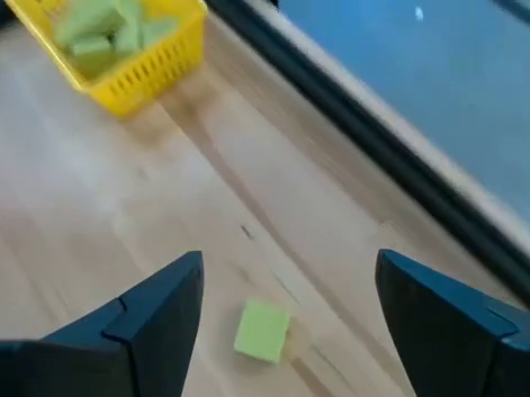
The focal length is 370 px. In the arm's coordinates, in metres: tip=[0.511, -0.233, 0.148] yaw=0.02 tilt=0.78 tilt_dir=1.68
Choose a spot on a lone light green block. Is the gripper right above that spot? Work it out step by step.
Lone light green block: pixel (261, 331)
Going straight down, the gripper lands at: (296, 320)
Gap right in the picture ≈ -0.022 m
Gap up in the picture ≈ -0.008 m
Picture right, in the arm's axes = (cos(yaw), sin(yaw)) = (cos(0.02), sin(0.02)) = (1.000, 0.020)
Picture up, in the arm's axes = (-sin(yaw), cos(yaw)) = (-0.020, 1.000)
Move = gap right × picture right + gap up × picture up = -0.022 × (1.000, 0.020) + (-0.008) × (-0.020, 1.000) = (-0.022, -0.008) m
Goal = tip + move = (0.511, -0.233) + (-0.022, -0.008) = (0.489, -0.241) m
Length of the move = √((-0.022)² + (-0.008)²) = 0.023 m
Lined up (within 0.02 m)? 0.023 ≥ 0.02, so no
